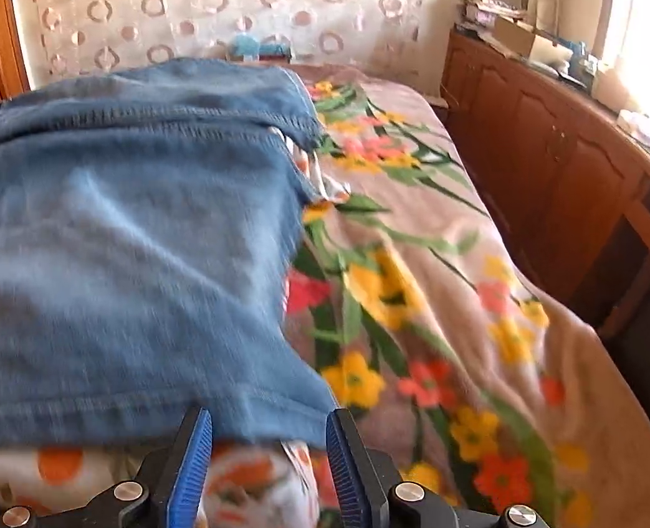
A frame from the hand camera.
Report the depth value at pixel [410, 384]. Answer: 17.0 inches from the camera.
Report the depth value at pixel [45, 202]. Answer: 7.9 inches from the camera.
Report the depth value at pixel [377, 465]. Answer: 3.3 inches from the camera.
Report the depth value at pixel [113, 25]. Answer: 61.5 inches from the camera.
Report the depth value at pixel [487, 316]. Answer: 20.5 inches from the camera.
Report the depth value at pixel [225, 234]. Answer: 8.0 inches from the camera.
